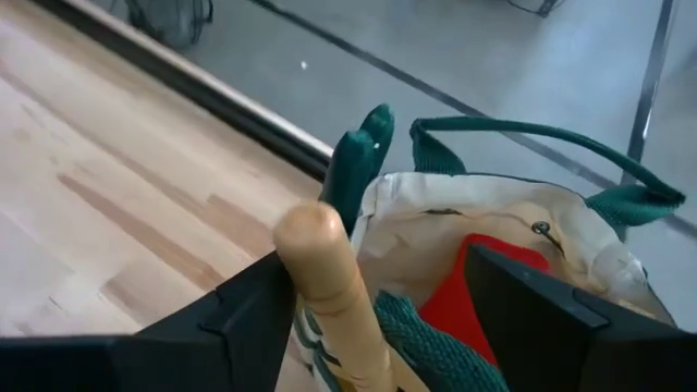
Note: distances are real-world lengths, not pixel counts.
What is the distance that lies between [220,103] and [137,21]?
134.2 cm

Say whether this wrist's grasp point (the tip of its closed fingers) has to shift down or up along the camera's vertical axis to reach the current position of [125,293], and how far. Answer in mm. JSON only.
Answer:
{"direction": "down", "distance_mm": 56}

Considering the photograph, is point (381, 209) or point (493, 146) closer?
point (381, 209)

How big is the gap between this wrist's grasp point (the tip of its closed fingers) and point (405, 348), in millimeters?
57

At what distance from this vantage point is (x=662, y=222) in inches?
62.20

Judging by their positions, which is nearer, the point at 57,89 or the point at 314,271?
the point at 314,271

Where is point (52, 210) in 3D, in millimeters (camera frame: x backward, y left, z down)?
(-291, 253, 13)

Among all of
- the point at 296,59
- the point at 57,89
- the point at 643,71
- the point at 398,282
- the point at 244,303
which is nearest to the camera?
the point at 244,303

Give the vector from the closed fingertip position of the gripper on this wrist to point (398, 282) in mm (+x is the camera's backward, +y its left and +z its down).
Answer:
(-142, -20, 43)

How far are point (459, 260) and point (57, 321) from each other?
0.929 ft

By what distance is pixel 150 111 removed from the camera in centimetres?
36.3

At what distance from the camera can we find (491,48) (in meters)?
2.121

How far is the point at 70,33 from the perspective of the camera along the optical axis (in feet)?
1.335

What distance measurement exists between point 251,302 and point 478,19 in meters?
2.644

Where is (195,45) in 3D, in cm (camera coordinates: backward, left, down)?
(-169.5, 77.7, -73.1)

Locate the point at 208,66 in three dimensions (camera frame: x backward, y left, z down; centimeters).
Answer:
(-164.5, 69.1, -60.6)

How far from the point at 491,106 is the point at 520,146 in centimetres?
27.9

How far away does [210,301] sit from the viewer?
6.8 centimetres

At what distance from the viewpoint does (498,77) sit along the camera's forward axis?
196.7 cm

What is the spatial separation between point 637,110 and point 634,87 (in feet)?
0.757

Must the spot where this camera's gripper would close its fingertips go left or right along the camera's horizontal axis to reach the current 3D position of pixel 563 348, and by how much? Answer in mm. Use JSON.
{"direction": "right", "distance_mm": 28}

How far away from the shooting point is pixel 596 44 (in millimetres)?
2358

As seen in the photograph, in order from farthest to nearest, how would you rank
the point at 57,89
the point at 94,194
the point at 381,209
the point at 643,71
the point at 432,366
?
1. the point at 643,71
2. the point at 57,89
3. the point at 94,194
4. the point at 381,209
5. the point at 432,366

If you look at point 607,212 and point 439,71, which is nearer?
point 607,212

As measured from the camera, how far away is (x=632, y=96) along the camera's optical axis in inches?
82.52

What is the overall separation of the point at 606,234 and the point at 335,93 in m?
1.596

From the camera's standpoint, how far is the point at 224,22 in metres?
1.844
